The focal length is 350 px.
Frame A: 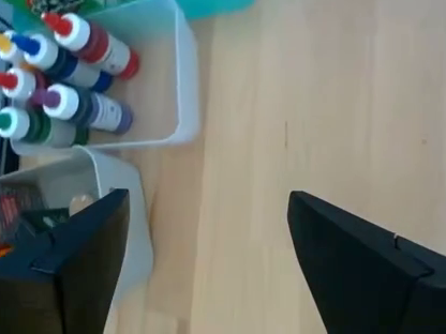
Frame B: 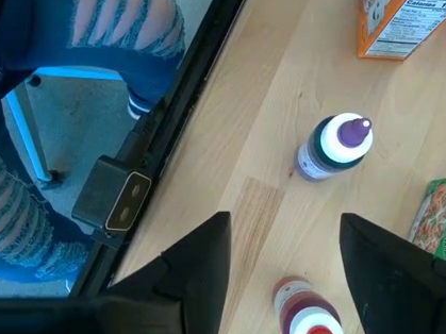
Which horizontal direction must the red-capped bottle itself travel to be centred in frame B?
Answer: left
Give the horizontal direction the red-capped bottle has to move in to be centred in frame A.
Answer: right
